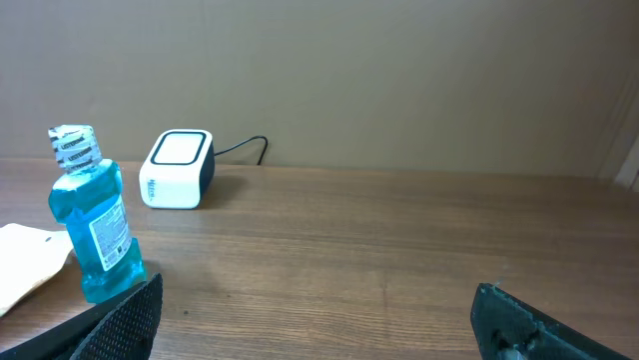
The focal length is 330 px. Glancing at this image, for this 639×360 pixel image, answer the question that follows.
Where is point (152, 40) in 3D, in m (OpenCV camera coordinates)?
(-0.284, -0.239, 0.556)

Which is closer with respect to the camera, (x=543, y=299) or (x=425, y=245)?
(x=543, y=299)

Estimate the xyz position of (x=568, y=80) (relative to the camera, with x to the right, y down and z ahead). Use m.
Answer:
(0.431, -0.168, 0.548)

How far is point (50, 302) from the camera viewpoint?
1.062 feet

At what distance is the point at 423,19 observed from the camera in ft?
1.706

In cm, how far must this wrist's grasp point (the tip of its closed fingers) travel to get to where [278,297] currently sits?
25.8

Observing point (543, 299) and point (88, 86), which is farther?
point (88, 86)

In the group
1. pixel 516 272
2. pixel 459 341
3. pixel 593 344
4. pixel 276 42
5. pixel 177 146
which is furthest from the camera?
pixel 276 42

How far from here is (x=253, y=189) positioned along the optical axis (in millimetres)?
550

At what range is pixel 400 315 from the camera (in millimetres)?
316

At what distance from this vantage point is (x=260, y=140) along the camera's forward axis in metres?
0.626

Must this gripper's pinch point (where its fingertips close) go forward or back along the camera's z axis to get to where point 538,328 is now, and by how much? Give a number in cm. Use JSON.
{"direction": "back", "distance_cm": 2.7}

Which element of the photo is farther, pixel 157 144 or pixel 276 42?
pixel 276 42

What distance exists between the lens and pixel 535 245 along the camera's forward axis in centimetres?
42.1

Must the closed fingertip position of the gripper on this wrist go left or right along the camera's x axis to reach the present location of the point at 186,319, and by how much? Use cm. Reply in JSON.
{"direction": "left", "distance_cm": 12.4}

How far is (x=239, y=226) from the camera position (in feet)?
1.478

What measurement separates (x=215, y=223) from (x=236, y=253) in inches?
3.07

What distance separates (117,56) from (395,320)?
615 mm

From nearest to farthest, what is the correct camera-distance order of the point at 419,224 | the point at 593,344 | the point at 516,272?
1. the point at 593,344
2. the point at 516,272
3. the point at 419,224

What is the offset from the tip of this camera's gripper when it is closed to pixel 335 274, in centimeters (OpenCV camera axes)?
(2.3, 7.3, 27.2)

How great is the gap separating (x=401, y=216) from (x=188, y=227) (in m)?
0.305

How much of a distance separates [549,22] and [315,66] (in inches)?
15.04

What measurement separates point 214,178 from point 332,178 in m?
0.214

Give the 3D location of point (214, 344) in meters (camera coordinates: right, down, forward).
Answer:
(-0.090, 0.146, 0.285)

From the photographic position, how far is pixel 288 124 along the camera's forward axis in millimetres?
610

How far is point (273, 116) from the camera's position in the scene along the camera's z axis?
60.5 centimetres

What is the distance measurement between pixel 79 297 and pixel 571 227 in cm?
62.5
